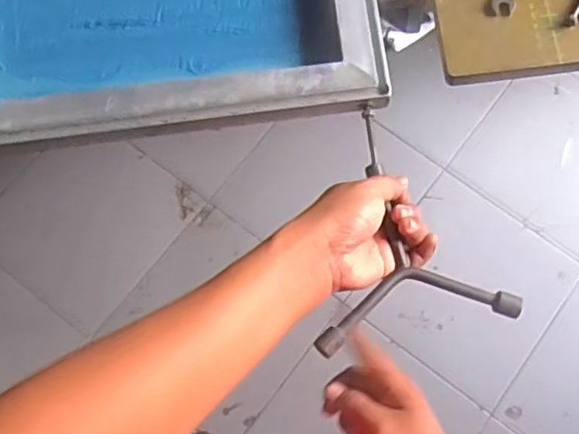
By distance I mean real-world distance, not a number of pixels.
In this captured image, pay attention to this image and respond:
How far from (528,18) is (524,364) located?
3.258ft

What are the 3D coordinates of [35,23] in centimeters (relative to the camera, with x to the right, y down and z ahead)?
(-21.4, -16.5, 56.0)

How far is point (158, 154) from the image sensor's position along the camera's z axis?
1486mm

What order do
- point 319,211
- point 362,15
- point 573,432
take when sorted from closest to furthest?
point 319,211
point 362,15
point 573,432

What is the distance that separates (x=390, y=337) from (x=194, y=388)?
1.081 m

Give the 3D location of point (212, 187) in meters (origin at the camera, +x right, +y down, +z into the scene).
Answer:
(-0.177, -0.070, 1.511)

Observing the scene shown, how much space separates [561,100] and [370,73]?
1.155m

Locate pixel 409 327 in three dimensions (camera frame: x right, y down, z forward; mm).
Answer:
(272, 249, 1378)

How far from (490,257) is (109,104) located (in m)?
1.096

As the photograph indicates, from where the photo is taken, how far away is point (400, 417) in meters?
0.435

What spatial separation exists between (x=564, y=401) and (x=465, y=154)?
606 mm

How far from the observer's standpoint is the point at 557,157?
1.452 metres

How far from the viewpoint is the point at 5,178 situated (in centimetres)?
150.1

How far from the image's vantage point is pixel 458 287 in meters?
0.465

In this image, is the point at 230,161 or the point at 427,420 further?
the point at 230,161

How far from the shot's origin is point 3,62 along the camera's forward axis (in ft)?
1.821

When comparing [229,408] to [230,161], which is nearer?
[229,408]

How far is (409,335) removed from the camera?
1378 mm

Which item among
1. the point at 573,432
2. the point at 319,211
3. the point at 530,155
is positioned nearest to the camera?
the point at 319,211

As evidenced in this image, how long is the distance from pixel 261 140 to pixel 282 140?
49 millimetres

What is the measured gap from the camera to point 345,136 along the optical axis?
1.479 m

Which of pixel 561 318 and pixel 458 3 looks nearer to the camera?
pixel 458 3

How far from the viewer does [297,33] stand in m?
0.534
